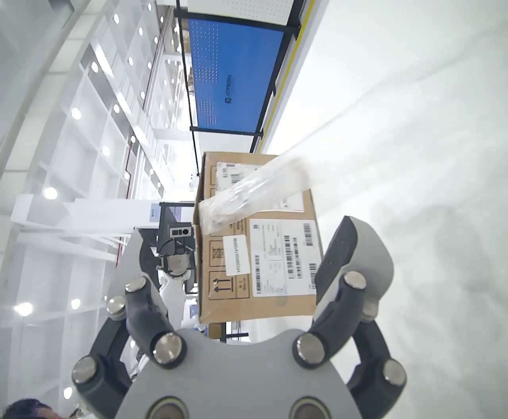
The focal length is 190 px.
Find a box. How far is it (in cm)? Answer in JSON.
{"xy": [258, 270], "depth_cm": 24.5}
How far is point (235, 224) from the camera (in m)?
0.26
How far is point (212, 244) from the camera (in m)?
0.25
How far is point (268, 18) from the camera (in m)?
1.52
